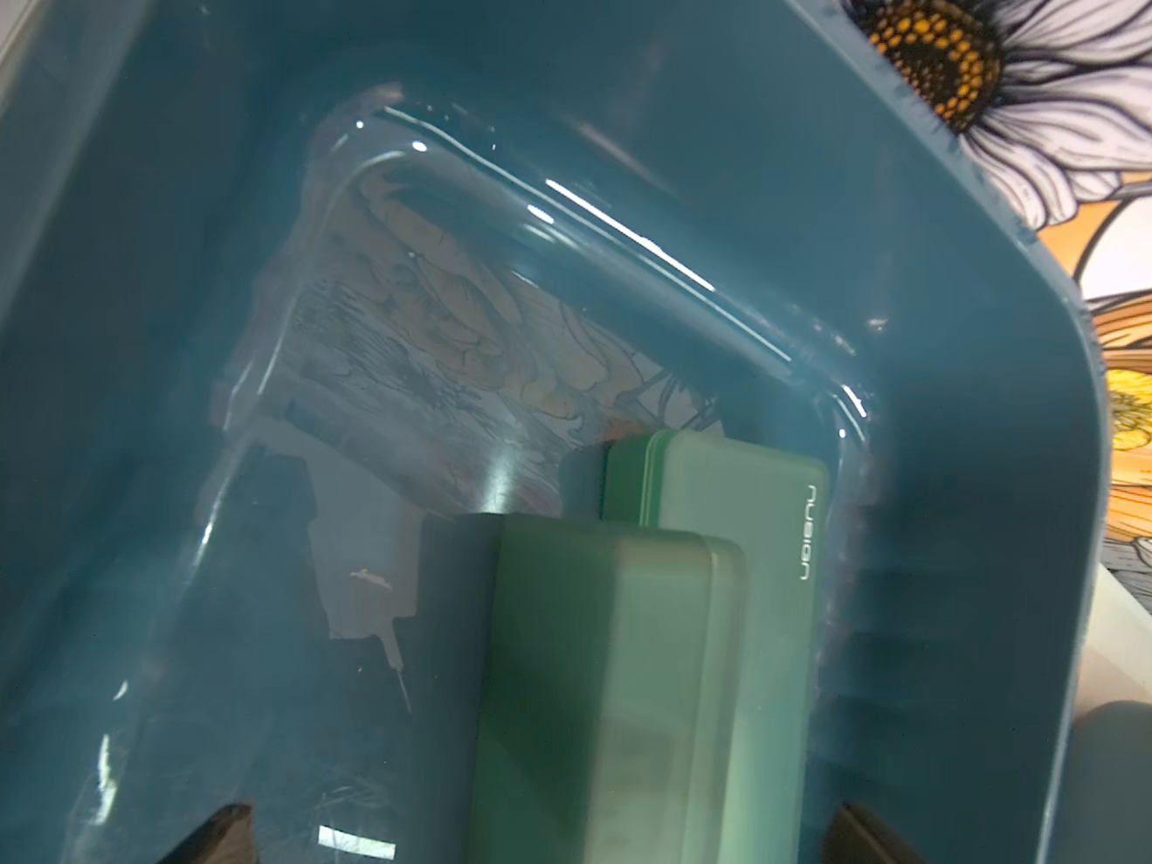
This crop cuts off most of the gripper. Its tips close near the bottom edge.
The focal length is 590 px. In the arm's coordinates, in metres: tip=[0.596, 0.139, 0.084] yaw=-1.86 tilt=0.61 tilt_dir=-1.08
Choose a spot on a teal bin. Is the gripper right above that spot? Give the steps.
Teal bin: at (348, 256)
Spot straight below the gripper: (436, 700)
Gap right in the image ≈ -0.021 m
Gap up in the image ≈ 0.104 m
Image right, in the arm's axes = (cos(yaw), sin(yaw)) = (cos(-1.86), sin(-1.86)) = (-0.285, -0.958)
Image up, in the arm's axes = (-sin(yaw), cos(yaw)) = (0.958, -0.285)
Move = gap right * image right + gap up * image up = -0.021 * (-0.285, -0.958) + 0.104 * (0.958, -0.285) = (0.106, -0.010) m
New position = tip + move = (0.596, 0.139) + (0.106, -0.010) = (0.702, 0.129) m
Length of the move = sqrt(0.106^2 + (-0.010)^2) = 0.106 m
Lined up (within 0.02 m)? 0.106 >= 0.02, so no
